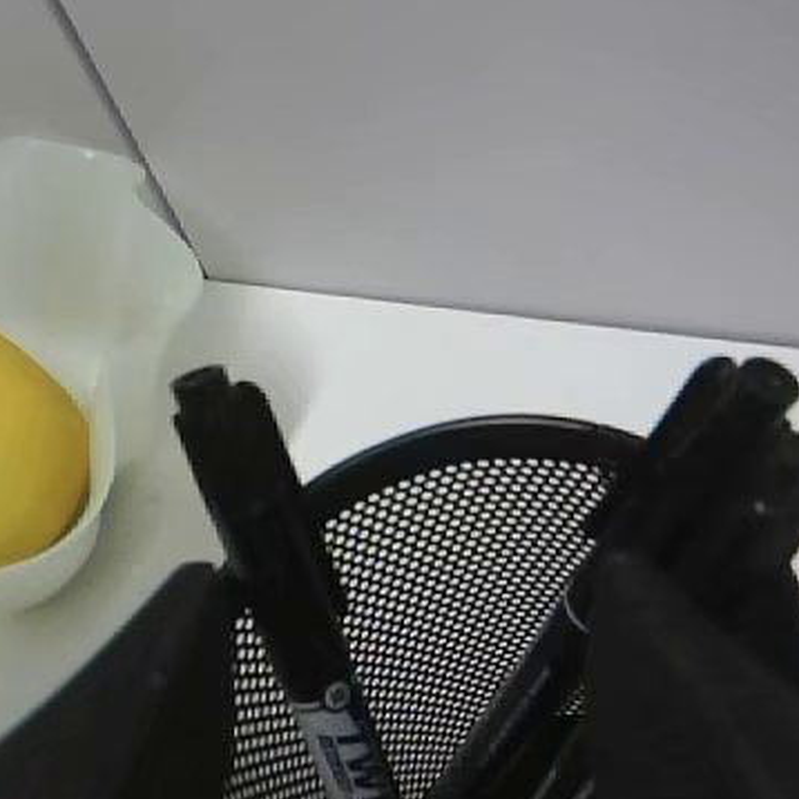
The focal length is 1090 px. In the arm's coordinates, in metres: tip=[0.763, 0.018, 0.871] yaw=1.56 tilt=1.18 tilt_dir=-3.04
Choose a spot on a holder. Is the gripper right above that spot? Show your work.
Holder: pixel (463, 527)
Spot straight below the gripper: (486, 782)
Error right in the picture ≈ 0.001 m
Error up in the picture ≈ 0.037 m
Picture right, in the arm's axes = (cos(yaw), sin(yaw)) = (cos(1.56), sin(1.56)) = (0.011, 1.000)
Picture up, in the arm's axes = (-sin(yaw), cos(yaw)) = (-1.000, 0.011)
Move = error right × picture right + error up × picture up = 0.001 × (0.011, 1.000) + 0.037 × (-1.000, 0.011) = (-0.037, 0.001) m
Goal = tip + move = (0.763, 0.018) + (-0.037, 0.001) = (0.726, 0.019) m
Length of the move = √((-0.037)² + 0.001²) = 0.037 m
Lined up (within 0.02 m)? 0.037 ≥ 0.02, so no
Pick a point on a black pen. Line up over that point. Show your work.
Black pen: pixel (289, 594)
Spot straight below the gripper: (486, 782)
Error right in the picture ≈ -0.011 m
Error up in the picture ≈ 0.003 m
Picture right, in the arm's axes = (cos(yaw), sin(yaw)) = (cos(1.56), sin(1.56)) = (0.011, 1.000)
Picture up, in the arm's axes = (-sin(yaw), cos(yaw)) = (-1.000, 0.011)
Move = error right × picture right + error up × picture up = -0.011 × (0.011, 1.000) + 0.003 × (-1.000, 0.011) = (-0.003, -0.011) m
Goal = tip + move = (0.763, 0.018) + (-0.003, -0.011) = (0.760, 0.007) m
Length of the move = √((-0.003)² + (-0.011)²) = 0.011 m
Lined up before moving (within 0.02 m)? 0.011 < 0.02, so yes
